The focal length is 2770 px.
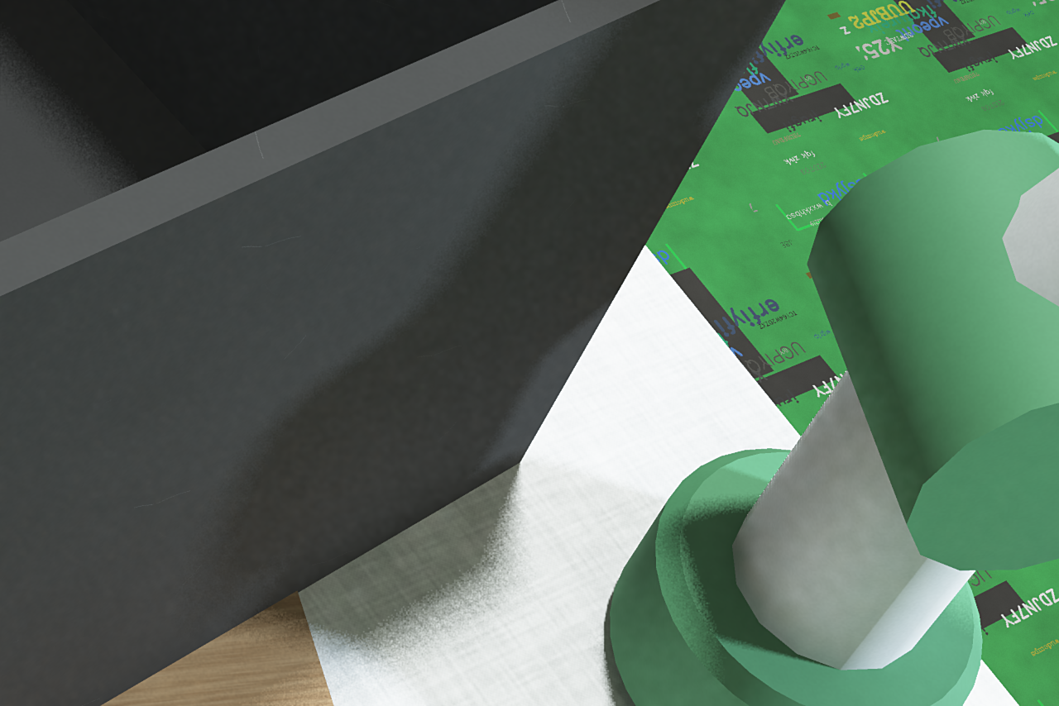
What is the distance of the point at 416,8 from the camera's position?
589 mm

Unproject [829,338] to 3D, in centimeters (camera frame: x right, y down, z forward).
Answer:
(21.9, -1.1, 202.5)

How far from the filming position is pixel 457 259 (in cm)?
50.8

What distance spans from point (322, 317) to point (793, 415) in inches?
58.96

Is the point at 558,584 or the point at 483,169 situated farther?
the point at 558,584

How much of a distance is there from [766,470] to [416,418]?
92 millimetres

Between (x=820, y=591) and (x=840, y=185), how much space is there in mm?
1590

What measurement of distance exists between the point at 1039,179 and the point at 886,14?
5.882 feet

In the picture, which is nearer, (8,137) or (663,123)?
(663,123)

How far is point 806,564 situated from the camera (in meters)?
0.567

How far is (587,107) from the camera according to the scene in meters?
0.497

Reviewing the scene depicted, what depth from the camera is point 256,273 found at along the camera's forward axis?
0.448 metres

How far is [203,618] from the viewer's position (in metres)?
0.559

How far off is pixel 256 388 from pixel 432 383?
7.1 centimetres

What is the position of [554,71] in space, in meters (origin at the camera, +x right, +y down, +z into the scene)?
(0.004, -0.048, 0.473)

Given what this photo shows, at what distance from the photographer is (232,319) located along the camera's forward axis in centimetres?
45.5

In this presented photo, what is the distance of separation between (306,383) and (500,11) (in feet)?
0.359

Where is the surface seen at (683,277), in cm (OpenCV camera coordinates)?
(11.2, -5.5, 201.3)

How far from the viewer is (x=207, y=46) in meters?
0.643

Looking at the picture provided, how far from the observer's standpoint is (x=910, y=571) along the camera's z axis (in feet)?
1.826

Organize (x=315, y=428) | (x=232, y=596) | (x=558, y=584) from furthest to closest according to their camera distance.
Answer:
(x=558, y=584), (x=232, y=596), (x=315, y=428)

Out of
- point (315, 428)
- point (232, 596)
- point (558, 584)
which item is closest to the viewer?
point (315, 428)

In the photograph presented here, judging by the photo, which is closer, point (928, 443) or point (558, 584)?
point (928, 443)
